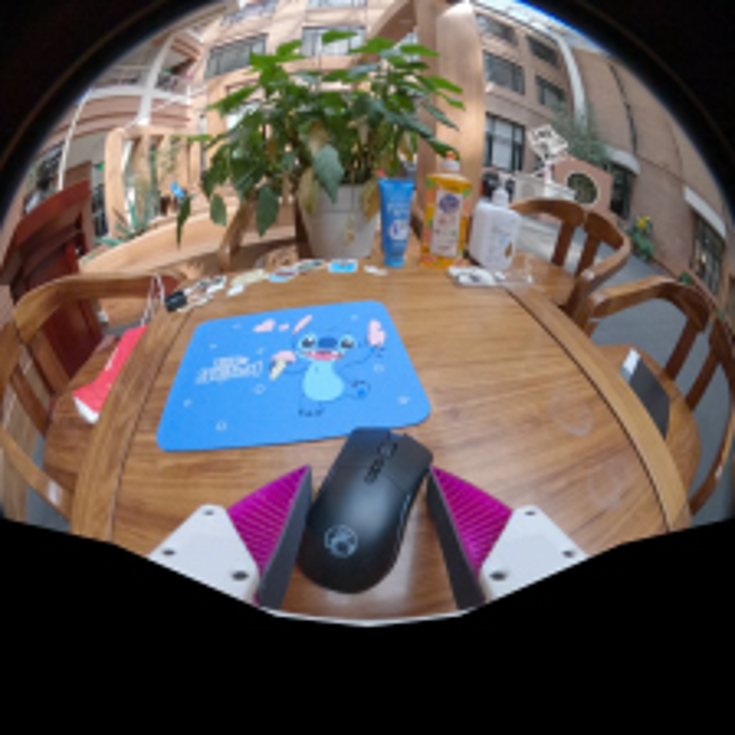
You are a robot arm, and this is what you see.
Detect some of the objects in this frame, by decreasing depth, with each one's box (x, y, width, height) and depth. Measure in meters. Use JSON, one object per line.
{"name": "wooden chair", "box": [512, 200, 118, 118], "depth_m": 0.904}
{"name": "white pump bottle", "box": [469, 187, 53, 85], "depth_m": 0.472}
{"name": "orange liquid bottle", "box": [420, 151, 52, 118], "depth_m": 0.412}
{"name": "blue tube", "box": [377, 177, 36, 89], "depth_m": 0.410}
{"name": "blue mouse pad", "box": [158, 302, 272, 148], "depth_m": 0.271}

